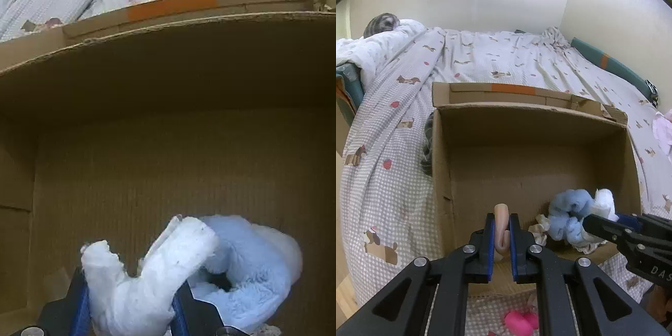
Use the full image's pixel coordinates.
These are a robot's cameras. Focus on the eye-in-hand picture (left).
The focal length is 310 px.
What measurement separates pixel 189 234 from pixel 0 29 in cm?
58.7

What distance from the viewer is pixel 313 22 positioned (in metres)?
0.125

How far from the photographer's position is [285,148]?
21.2cm

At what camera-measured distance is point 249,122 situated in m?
0.224

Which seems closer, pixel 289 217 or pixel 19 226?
pixel 289 217

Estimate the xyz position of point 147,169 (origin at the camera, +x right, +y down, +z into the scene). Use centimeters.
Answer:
(-1.6, 0.1, 24.0)

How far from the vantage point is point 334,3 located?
181 millimetres

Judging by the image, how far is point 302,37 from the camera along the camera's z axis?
137 millimetres

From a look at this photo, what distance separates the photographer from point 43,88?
0.652 ft

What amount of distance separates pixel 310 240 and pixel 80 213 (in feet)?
0.598

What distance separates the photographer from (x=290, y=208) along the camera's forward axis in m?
0.201

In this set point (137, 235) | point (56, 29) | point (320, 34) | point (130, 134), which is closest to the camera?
point (320, 34)

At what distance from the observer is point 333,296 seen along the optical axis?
17.3 centimetres

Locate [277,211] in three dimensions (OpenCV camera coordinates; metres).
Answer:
(0.077, 0.029, 0.203)

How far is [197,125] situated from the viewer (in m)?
0.236

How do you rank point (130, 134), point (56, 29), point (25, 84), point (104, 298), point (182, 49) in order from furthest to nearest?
point (56, 29)
point (130, 134)
point (25, 84)
point (182, 49)
point (104, 298)

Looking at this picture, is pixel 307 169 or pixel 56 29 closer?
pixel 307 169

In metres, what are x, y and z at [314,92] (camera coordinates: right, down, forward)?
(0.101, -0.053, 0.189)

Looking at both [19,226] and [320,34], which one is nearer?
[320,34]

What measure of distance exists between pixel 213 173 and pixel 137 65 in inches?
3.75

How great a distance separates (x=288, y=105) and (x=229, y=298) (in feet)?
0.472

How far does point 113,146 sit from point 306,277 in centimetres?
18.1
